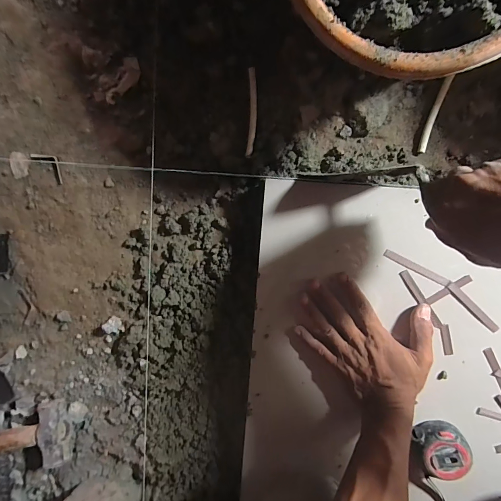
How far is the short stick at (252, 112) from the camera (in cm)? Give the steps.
Endpoints: (253, 67), (250, 156)
Actual span ≈ 12.9 cm
Span in the image = √((253 - 250)² + (156 - 67)²) = 89 px
Focal length ≈ 300 px
Depth = focal length × actual span / span in the image = 300 × 12.9 / 89 = 43.5 cm
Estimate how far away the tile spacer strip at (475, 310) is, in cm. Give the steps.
Endpoints: (449, 283), (495, 332)
Actual span ≈ 8.3 cm
Span in the image = √((495 - 449)² + (332 - 283)²) = 67 px
Depth = focal length × actual span / span in the image = 300 × 8.3 / 67 = 37.2 cm
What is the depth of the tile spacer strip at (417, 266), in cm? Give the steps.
Endpoints: (384, 252), (449, 284)
Actual span ≈ 9.2 cm
Span in the image = √((449 - 384)² + (284 - 252)²) = 72 px
Depth = focal length × actual span / span in the image = 300 × 9.2 / 72 = 38.3 cm
